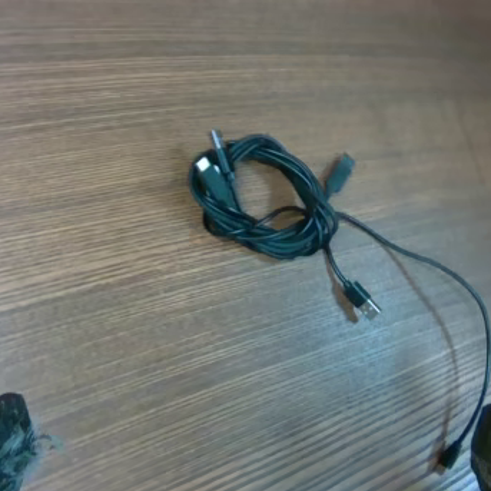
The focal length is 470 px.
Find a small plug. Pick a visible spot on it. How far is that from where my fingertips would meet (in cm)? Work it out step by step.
Where the fingertips would meet: pixel (253, 423), depth ≈ 9.5 cm
Small plug: pixel (358, 295), depth ≈ 33.5 cm
Ahead = object depth - fingertip depth = 33.5 - 9.5 = 24.0 cm
Right of the fingertips ≈ 7.3 cm
Down from the fingertips ≈ -0.7 cm
Total distance = √(ahead² + right² + down²) = √(24.0² + 7.3² + (-0.7)²) = 25.1 cm
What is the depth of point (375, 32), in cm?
43.9
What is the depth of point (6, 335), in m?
0.25
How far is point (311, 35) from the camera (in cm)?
40.4
